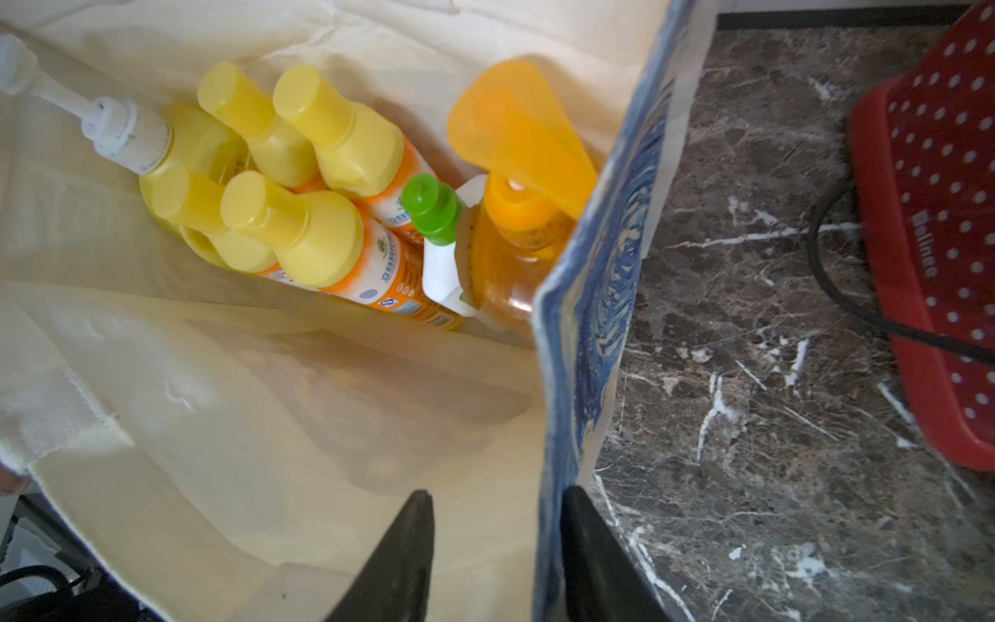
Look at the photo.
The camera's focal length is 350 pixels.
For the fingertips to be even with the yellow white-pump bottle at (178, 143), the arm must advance 6.5 in.
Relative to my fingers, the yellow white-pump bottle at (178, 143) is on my left.
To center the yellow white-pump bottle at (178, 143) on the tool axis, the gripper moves 7.6 in to the left and 3.1 in up.
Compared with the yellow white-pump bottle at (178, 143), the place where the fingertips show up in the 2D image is lower.
